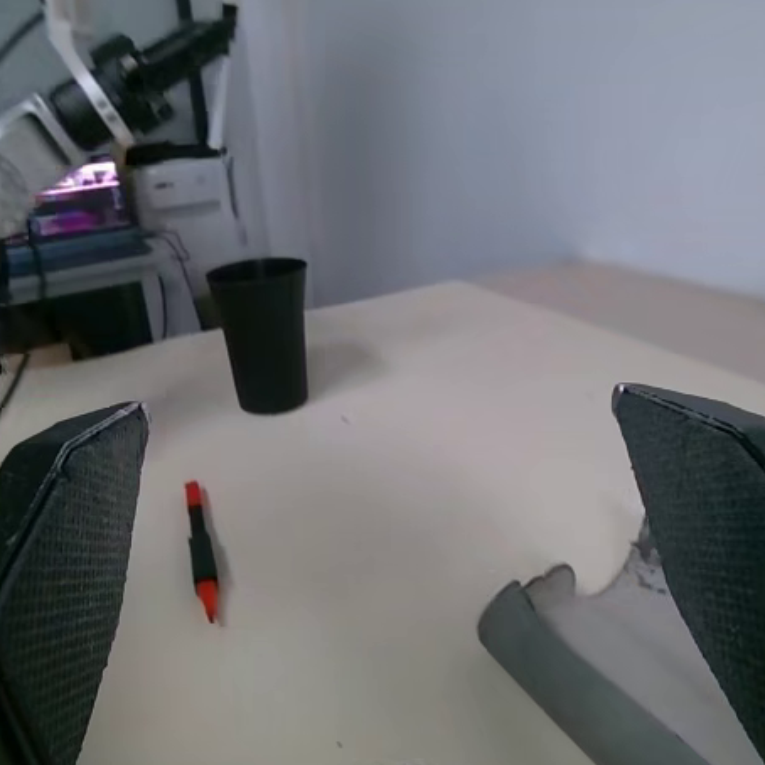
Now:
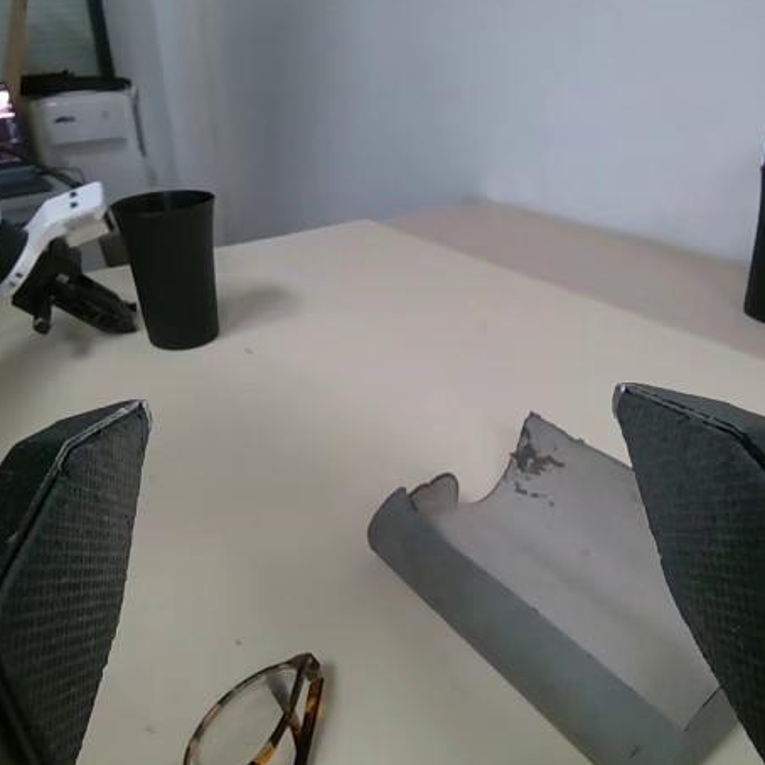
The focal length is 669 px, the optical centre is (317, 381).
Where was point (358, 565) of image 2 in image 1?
[465, 662]
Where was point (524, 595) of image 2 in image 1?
[658, 711]
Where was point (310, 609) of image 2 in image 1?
[415, 711]
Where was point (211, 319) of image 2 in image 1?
[300, 382]
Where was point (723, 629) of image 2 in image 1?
on the gripper
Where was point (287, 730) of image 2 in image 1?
out of view
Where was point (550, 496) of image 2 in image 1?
hidden
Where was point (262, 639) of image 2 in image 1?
[362, 743]
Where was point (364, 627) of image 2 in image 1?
[475, 737]
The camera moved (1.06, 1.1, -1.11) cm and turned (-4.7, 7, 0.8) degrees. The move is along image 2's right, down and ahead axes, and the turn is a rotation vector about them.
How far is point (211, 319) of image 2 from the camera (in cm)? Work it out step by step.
Match in image 1: (300, 382)
Lens distortion: small
Corrected for the turn = (300, 382) rotated by (4.7, -7, -0.8) degrees = (217, 327)
Disparity in y = 327 - 319 = 8 px, too small to triangulate
Depth ≈ 55.4 cm
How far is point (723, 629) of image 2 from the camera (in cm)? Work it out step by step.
Match in image 1: it moves with the camera, so can't triangulate
Depth ≈ 7.5 cm
